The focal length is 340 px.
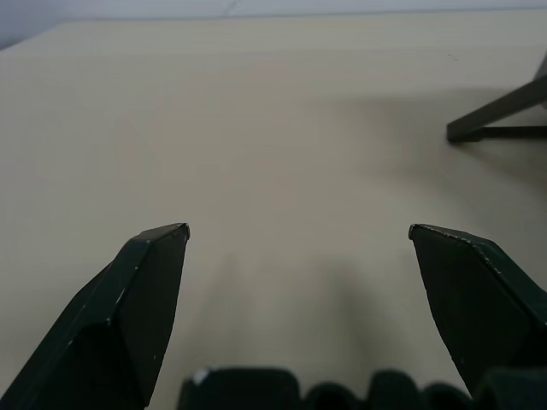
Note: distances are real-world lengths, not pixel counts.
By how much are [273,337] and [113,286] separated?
68 mm

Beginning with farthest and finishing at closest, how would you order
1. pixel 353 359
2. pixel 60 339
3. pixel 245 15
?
pixel 245 15
pixel 353 359
pixel 60 339

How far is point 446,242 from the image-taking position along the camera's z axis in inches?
3.27

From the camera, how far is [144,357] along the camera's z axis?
68mm

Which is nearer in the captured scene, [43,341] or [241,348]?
[43,341]

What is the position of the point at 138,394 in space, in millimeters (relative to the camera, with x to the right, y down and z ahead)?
(-27, 38, 67)

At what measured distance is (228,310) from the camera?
0.122 m

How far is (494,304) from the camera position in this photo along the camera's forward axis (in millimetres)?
66

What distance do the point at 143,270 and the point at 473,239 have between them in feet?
0.242

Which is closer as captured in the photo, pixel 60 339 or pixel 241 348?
pixel 60 339

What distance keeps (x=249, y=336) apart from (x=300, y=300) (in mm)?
23

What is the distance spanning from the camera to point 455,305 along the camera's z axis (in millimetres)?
78

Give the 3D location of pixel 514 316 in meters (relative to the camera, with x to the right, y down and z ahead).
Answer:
(0.045, 0.020, 0.061)

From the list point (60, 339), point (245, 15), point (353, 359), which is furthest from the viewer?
point (245, 15)

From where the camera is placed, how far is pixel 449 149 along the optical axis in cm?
20.6

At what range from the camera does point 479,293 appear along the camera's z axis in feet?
0.231

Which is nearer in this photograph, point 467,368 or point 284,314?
point 467,368

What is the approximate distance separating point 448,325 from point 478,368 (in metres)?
0.014

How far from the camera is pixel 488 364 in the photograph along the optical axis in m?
0.064

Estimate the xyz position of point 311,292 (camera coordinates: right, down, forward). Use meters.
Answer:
(0.015, 0.033, 0.128)

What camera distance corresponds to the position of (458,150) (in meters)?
0.205

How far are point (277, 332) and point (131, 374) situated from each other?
2.43 inches

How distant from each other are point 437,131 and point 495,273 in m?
0.178
